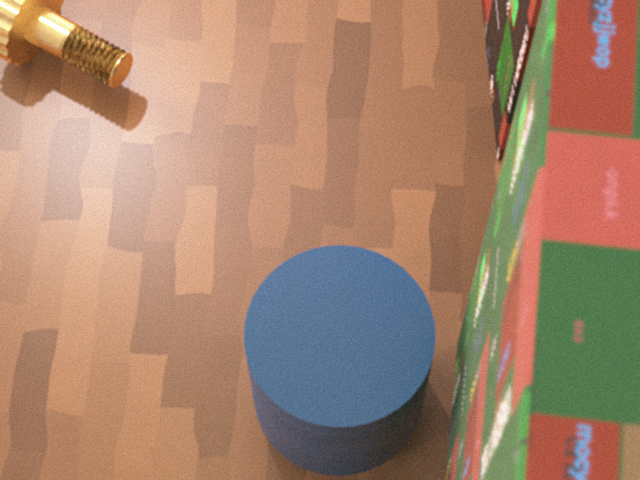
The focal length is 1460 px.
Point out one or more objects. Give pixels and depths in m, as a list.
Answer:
- bolt (58, 40): 0.437 m

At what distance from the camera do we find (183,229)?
0.434 meters

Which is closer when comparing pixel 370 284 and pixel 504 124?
pixel 370 284

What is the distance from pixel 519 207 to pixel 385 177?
0.618ft

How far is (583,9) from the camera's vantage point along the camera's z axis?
0.233 meters

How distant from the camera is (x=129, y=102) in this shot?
1.477 ft

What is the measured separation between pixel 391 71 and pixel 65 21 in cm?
10.1

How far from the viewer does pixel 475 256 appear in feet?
1.410

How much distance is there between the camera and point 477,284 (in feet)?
1.153

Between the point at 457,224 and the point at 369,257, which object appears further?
the point at 457,224

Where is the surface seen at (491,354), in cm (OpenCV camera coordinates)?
(3.3, 2.2, 28.1)

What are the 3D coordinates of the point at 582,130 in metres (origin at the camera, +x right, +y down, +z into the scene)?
(0.040, -0.017, 0.225)

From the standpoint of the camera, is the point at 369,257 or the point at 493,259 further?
the point at 369,257

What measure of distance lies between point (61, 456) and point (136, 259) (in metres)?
0.062

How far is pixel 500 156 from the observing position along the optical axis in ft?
1.438

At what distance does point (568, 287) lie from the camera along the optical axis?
0.215 meters

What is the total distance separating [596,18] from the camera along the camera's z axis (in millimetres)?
232

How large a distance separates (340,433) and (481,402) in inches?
2.99
